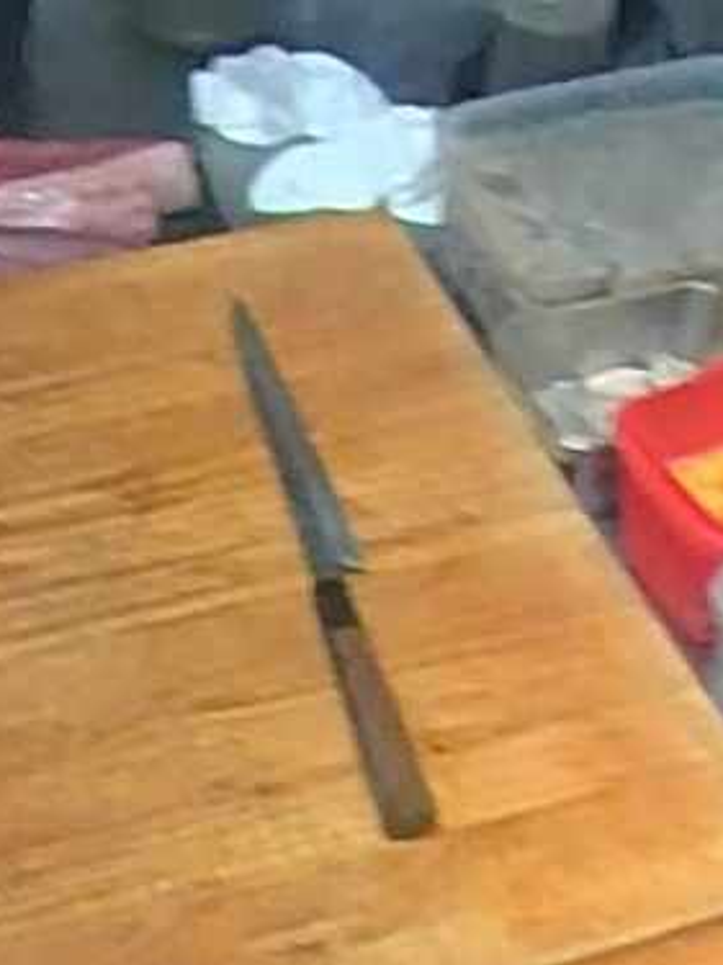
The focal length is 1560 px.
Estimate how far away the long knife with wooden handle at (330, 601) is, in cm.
72.6
